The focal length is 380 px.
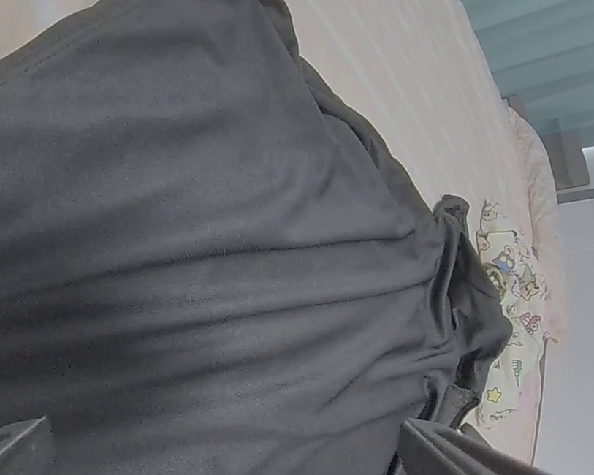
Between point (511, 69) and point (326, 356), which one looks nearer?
point (326, 356)

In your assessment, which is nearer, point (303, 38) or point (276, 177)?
point (276, 177)

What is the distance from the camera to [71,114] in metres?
0.140

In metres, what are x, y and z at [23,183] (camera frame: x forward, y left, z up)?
(0.121, 0.104, 0.022)

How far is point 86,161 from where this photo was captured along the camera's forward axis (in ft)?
0.471

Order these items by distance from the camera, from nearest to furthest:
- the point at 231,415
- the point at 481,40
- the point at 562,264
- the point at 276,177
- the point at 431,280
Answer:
1. the point at 231,415
2. the point at 276,177
3. the point at 431,280
4. the point at 562,264
5. the point at 481,40

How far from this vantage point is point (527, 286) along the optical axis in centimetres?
63.7

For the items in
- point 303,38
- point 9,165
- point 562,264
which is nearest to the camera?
point 9,165

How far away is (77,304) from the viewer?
0.438 feet

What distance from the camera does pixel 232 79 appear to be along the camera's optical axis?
0.215 metres

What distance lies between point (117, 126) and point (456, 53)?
862 millimetres

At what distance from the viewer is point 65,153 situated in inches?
5.37

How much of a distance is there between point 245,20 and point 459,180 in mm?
473

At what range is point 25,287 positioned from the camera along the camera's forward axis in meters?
0.117

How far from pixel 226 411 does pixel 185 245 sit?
9.0cm

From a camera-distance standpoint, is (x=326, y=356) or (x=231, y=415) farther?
(x=326, y=356)

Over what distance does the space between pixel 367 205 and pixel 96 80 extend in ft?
0.728

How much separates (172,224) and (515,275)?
626 mm

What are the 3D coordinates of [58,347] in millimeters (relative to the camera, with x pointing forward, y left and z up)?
(124, 91, -43)

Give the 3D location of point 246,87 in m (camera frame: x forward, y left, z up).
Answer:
(0.223, 0.029, 0.092)

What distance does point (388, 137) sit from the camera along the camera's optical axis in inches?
15.64

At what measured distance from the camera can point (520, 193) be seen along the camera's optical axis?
1.069 m

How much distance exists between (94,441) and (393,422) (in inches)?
10.79
